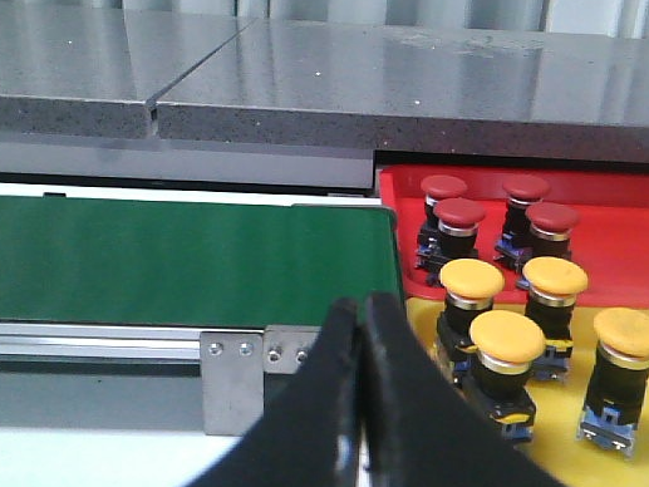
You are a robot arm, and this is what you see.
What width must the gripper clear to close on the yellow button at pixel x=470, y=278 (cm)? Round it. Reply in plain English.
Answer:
4 cm
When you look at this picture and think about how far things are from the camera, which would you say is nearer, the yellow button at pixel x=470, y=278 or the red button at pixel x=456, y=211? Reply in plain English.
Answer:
It looks like the yellow button is nearer.
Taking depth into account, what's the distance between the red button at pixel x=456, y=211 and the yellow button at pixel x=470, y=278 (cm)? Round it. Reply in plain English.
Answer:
About 9 cm.
